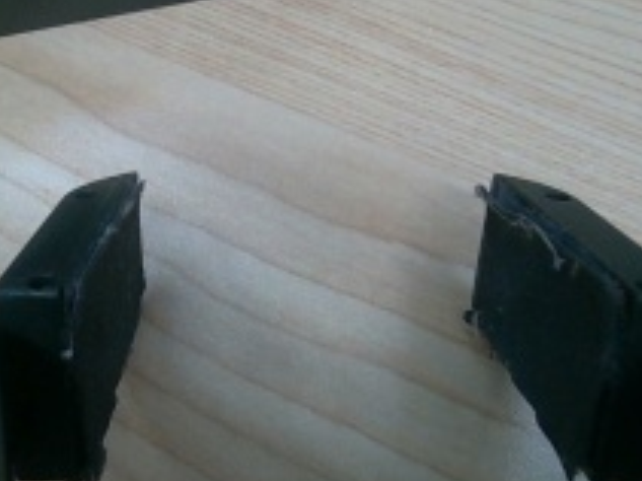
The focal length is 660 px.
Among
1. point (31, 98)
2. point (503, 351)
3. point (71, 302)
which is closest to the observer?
point (71, 302)

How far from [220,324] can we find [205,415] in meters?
0.014

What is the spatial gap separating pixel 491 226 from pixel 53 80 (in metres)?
0.087

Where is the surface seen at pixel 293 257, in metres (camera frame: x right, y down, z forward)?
(-0.005, 0.003, 0.112)

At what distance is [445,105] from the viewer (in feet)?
0.425

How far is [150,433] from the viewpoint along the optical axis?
9.7 centimetres

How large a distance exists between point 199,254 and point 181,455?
0.105 ft

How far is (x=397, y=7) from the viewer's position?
5.51 inches

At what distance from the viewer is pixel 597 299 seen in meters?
0.071

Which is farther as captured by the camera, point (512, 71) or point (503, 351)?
point (512, 71)

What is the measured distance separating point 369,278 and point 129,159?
0.048 meters

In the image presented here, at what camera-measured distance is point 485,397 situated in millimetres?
105

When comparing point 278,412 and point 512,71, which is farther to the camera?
point 512,71

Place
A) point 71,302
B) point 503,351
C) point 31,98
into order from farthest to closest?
1. point 31,98
2. point 503,351
3. point 71,302

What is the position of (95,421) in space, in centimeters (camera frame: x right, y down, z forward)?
(-2.5, 2.0, 7.1)

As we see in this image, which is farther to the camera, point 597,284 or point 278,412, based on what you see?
point 278,412

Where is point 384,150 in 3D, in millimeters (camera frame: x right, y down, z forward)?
(11, -17, 124)

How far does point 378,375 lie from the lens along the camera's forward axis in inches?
4.12

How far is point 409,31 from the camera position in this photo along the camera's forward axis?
137mm

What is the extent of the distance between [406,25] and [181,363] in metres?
0.083

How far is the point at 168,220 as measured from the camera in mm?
113

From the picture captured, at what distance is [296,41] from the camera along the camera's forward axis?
133 millimetres
